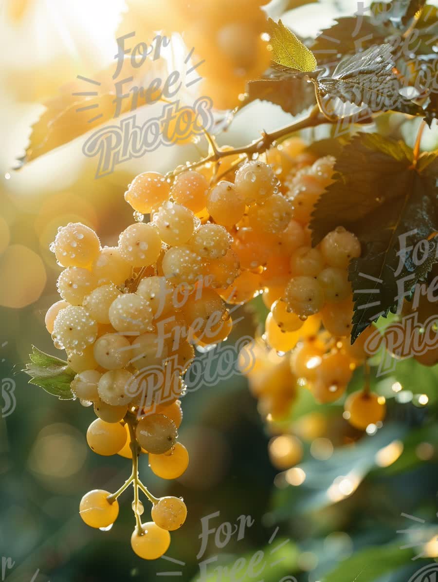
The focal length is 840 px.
[request] the yellow grape located at x=98, y=509 how wide
(in inches)
[reply] 0.5
